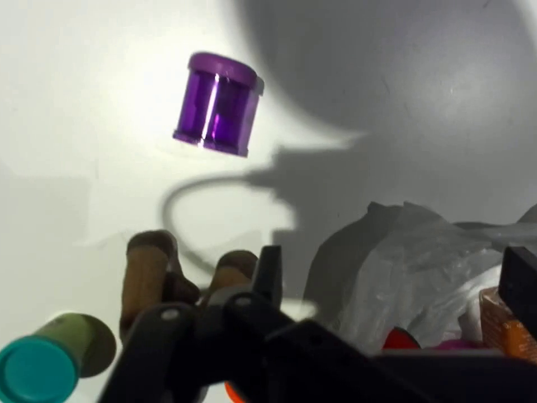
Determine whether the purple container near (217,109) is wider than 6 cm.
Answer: no
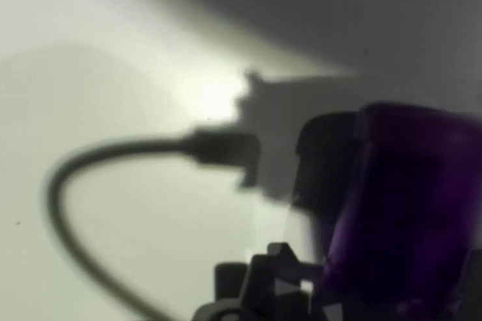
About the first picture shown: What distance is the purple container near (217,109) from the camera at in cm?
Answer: 26.5 cm
